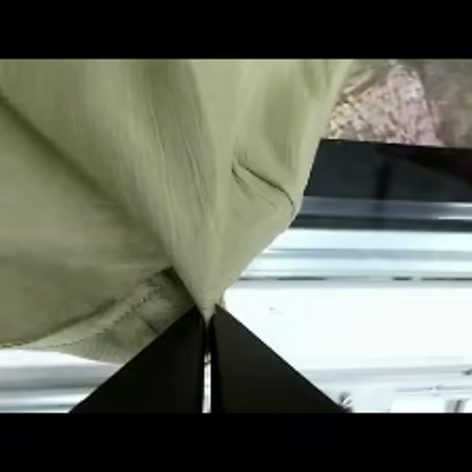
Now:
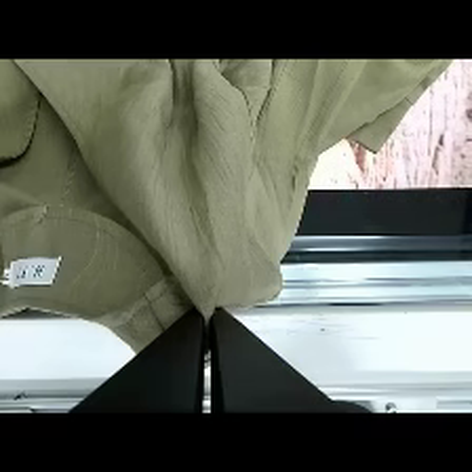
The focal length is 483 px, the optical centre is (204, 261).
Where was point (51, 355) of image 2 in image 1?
out of view
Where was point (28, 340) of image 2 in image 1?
out of view
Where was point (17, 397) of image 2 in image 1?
out of view
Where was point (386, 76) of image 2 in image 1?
out of view
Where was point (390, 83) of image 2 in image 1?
out of view
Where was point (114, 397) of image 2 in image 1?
on the gripper
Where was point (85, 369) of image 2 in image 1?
out of view
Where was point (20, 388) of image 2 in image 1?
out of view
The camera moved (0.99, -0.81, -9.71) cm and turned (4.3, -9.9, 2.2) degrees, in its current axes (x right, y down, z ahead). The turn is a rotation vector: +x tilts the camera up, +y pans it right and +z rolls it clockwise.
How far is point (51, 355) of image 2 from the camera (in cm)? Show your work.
Same point in image 1: out of view, so can't triangulate
Depth ≈ 45.2 cm
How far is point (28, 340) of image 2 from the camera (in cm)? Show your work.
Same point in image 1: out of view, so can't triangulate
Depth ≈ 44.8 cm
